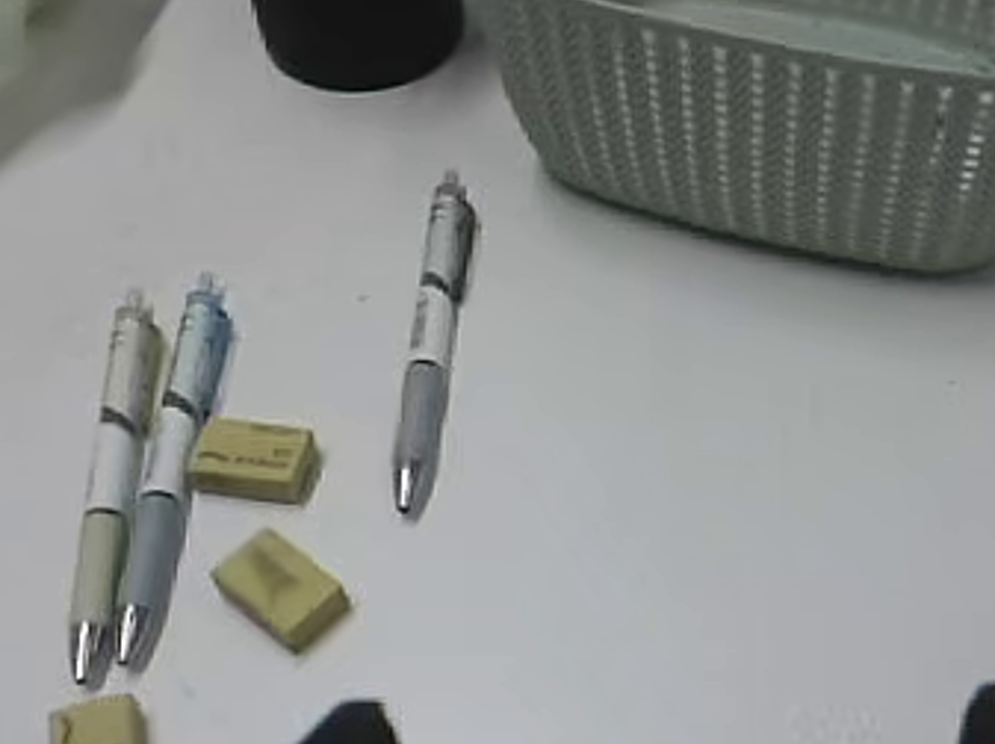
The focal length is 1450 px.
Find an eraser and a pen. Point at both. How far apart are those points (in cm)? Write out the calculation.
Eraser: at (273, 580), depth: about 39.2 cm
Pen: at (202, 349), depth: about 44.5 cm
Difference across the image: about 7.7 cm
Depth difference = 44.5 - 39.2 = 5.3 cm
Straight-line distance = sqrt(difference across the image^2 + depth difference^2) = sqrt(7.7^2 + 5.3^2) = 9.3 cm
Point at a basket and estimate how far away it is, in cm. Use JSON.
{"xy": [819, 54], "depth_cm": 39.9}
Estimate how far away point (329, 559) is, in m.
0.409
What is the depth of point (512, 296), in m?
0.468
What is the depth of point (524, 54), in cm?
44.5
